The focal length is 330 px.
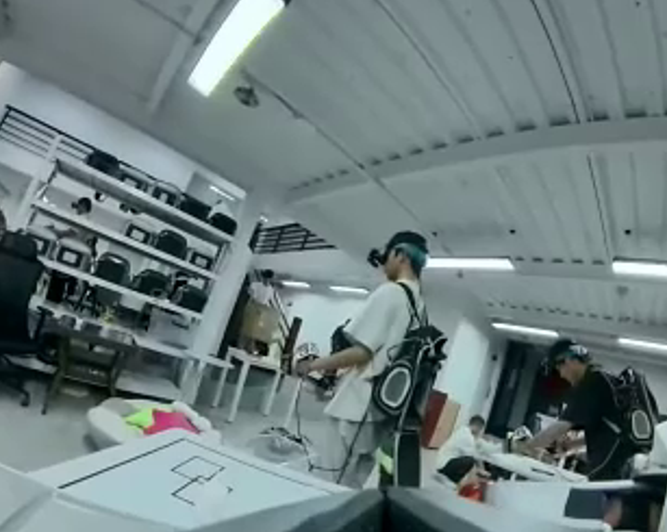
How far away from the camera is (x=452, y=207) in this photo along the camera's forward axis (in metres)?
3.345

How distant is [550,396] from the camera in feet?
13.705

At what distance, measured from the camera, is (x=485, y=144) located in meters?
2.244

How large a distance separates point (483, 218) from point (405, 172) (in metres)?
1.103

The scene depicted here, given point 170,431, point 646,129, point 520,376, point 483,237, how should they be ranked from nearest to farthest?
point 170,431, point 646,129, point 483,237, point 520,376

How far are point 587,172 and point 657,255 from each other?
1362 millimetres

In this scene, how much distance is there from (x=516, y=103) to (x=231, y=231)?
112.80 inches

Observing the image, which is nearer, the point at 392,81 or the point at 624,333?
the point at 392,81

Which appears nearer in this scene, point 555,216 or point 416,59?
point 416,59

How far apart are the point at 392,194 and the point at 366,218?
0.909 metres

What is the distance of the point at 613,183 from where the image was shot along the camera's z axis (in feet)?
6.514

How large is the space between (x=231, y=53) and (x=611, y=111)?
7.484ft

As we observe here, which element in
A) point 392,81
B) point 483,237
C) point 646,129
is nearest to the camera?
point 646,129

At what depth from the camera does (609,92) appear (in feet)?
4.727

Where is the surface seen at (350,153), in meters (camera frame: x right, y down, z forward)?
(0.151, -1.083, 3.140)

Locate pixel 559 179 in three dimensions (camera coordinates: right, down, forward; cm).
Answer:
(175.1, -76.2, 225.9)

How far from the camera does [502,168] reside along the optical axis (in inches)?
97.33

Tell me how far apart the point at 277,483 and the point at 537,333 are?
522.4cm

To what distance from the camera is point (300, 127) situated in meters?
2.654

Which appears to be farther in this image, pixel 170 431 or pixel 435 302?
pixel 435 302

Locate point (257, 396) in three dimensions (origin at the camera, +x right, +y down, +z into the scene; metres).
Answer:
(-1.033, 1.674, 4.057)

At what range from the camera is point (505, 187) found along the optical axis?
2.671 meters

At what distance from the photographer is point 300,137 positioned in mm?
3137
